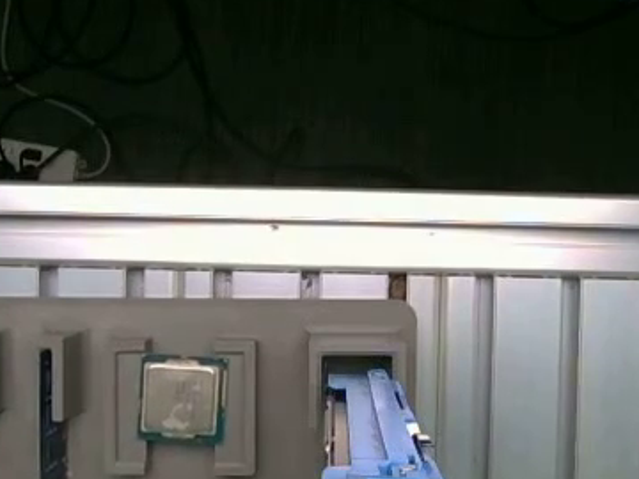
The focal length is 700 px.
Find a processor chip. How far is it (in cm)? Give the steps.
Pixel: (183, 389)
Endpoints: (140, 395), (223, 401)
Span in the image = √((223 − 140)² + (401 − 395)²) = 83 px
True span ≈ 3.6 cm
Depth = focal length × true span / span in the image = 700 × 3.6 / 83 = 30.4 cm
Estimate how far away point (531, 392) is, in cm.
32.3
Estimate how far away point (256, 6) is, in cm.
113.4
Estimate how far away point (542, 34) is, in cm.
114.2
